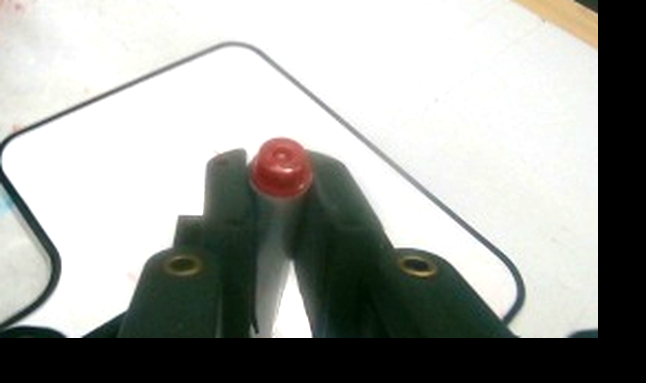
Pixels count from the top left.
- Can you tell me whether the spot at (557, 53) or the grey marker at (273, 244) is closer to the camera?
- the grey marker at (273, 244)
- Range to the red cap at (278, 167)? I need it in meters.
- Approximately 0.091 meters.
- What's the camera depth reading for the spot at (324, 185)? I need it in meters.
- Looks like 0.092 meters.
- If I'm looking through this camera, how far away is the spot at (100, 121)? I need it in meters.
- 0.226 meters.
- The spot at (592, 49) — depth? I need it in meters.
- Estimated at 0.378 meters.
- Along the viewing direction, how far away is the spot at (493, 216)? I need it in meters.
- I'd say 0.254 meters.
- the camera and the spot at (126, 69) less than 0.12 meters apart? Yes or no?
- no
